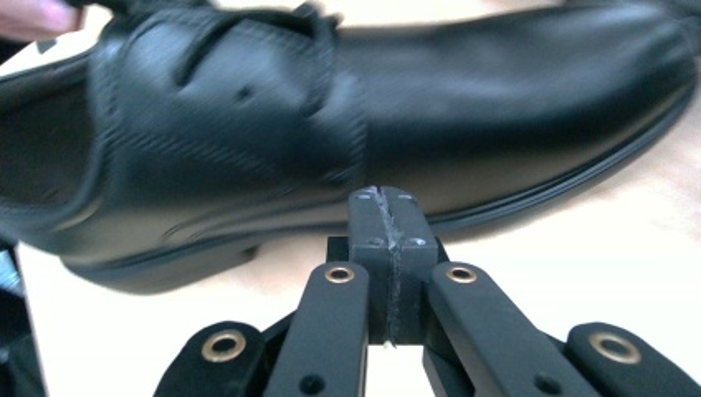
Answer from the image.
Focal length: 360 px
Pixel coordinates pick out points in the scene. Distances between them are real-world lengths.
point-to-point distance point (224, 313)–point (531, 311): 135 mm.
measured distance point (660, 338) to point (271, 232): 147 mm.
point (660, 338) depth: 123 mm.
